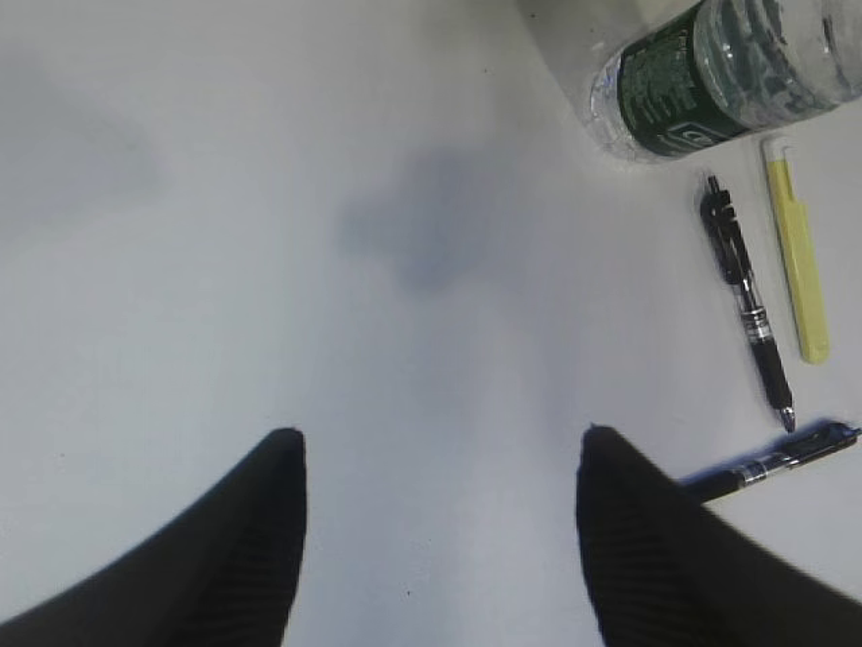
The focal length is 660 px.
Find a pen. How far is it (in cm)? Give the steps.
Position in the image: (717, 209)
Endpoints: (708, 183), (784, 426)
Size in the image = √((784 - 708)² + (426 - 183)²) = 255 px
True size ≈ 13.8 cm
Depth = focal length × true size / size in the image = 660 × 13.8 / 255 = 35.7 cm
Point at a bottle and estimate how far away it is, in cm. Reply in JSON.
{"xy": [734, 68], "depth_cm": 24.0}
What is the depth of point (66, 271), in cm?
25.8
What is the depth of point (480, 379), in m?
0.31
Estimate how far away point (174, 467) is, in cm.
27.1
